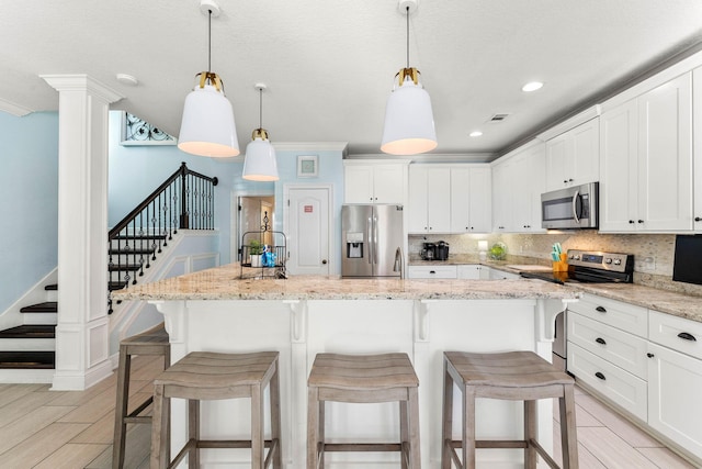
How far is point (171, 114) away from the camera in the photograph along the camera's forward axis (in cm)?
340

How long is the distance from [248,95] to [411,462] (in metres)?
3.01

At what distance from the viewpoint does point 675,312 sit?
6.03 ft

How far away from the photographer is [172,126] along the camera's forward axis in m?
3.77

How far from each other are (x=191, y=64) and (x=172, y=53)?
155mm

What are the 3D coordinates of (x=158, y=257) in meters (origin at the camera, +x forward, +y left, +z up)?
(3.96, 2.40, -0.29)

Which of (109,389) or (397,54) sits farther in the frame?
(109,389)

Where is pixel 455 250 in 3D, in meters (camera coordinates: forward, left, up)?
(5.22, -1.72, -0.27)

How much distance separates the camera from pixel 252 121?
363 centimetres

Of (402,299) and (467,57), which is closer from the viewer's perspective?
(402,299)

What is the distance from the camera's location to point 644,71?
2.51m

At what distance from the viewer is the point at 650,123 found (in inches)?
89.6

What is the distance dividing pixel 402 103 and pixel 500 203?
3684 mm

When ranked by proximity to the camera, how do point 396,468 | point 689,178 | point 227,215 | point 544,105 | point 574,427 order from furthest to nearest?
1. point 227,215
2. point 544,105
3. point 689,178
4. point 396,468
5. point 574,427

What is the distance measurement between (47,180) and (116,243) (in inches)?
52.9

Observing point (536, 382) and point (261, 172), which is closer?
point (536, 382)

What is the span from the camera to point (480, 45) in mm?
2166

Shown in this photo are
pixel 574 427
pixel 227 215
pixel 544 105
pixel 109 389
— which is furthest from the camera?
pixel 227 215

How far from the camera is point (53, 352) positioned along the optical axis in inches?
118

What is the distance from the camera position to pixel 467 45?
2.16 m

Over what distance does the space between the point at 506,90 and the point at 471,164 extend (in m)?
2.08

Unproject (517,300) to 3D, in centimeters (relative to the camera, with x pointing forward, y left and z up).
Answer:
(171, -89, -35)

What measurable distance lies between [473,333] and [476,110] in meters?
2.53
